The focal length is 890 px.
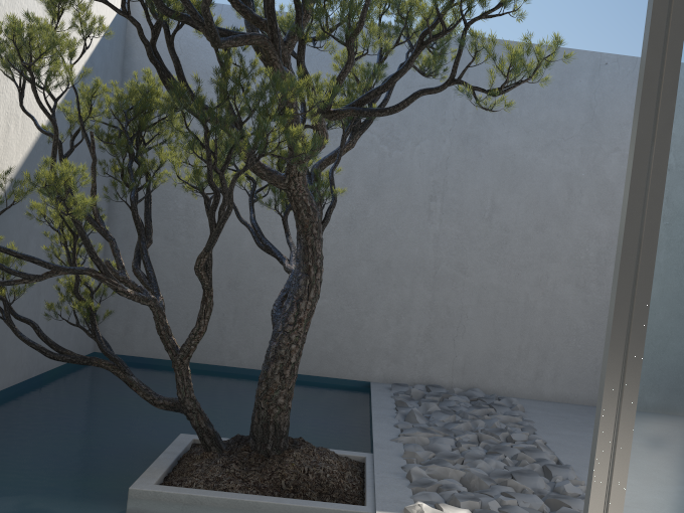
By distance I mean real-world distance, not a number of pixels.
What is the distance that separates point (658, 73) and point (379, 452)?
3.83 meters

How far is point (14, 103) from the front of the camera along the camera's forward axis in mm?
4989

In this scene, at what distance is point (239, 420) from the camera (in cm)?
528

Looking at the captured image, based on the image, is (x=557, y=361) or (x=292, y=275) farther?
(x=557, y=361)

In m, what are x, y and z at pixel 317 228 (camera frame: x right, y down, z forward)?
(-0.11, -0.12, 4.05)

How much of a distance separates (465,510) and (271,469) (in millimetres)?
860

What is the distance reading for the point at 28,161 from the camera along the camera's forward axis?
5277 mm

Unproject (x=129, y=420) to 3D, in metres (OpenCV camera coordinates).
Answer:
(-1.18, 0.91, 4.99)

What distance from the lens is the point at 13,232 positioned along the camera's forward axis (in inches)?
203

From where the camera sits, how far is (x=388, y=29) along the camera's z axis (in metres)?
4.29

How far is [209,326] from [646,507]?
607 cm

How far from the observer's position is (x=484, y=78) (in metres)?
6.86

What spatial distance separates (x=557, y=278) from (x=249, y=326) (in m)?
2.43

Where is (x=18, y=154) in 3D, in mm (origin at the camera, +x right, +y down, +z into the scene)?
(-1800, -567, 5120)

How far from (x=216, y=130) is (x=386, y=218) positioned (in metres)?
3.64

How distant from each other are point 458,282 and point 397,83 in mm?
1600

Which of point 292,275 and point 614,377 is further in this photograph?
point 292,275

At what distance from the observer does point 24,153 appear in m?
5.20

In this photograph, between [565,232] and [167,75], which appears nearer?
[167,75]

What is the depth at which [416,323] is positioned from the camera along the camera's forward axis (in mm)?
6913

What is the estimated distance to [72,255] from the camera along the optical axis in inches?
164

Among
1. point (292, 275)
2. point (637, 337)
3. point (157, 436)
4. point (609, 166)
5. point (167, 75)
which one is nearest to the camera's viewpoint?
point (637, 337)

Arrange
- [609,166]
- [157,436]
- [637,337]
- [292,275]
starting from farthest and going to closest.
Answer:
[609,166]
[157,436]
[292,275]
[637,337]
